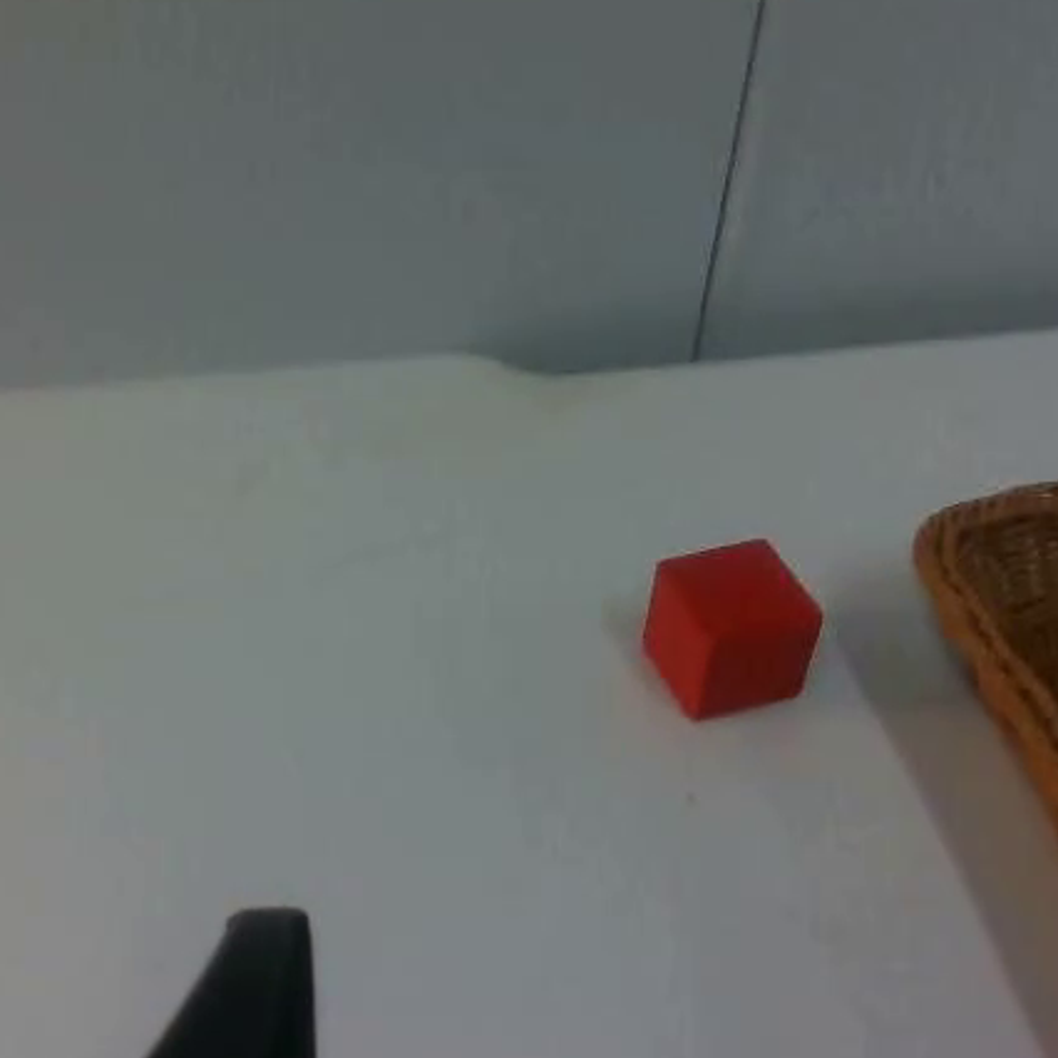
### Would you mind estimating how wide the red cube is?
0.075 m

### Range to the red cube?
0.588 m

